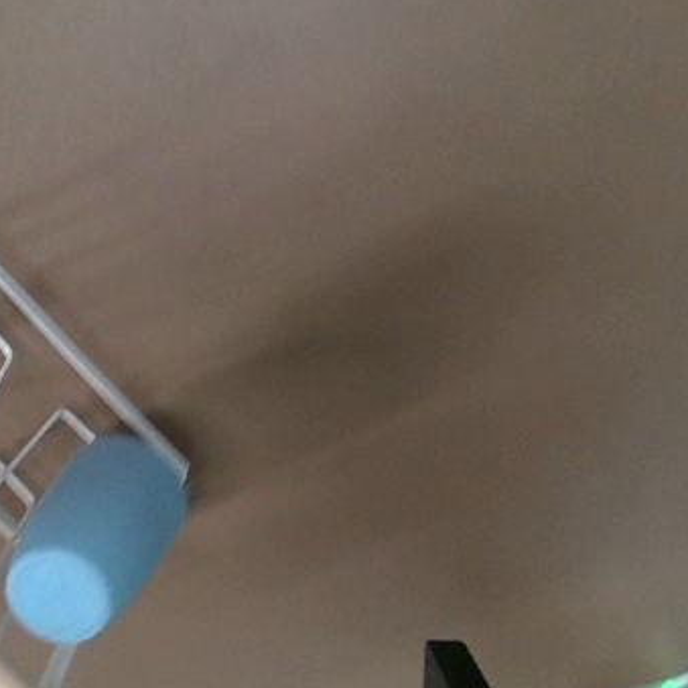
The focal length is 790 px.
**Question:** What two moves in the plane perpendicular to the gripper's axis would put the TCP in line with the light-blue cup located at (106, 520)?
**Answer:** The gripper should go 6.1 cm left and 4.2 cm down.

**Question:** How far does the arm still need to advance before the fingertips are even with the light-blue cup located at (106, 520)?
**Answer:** 23.4 cm along the approach axis.

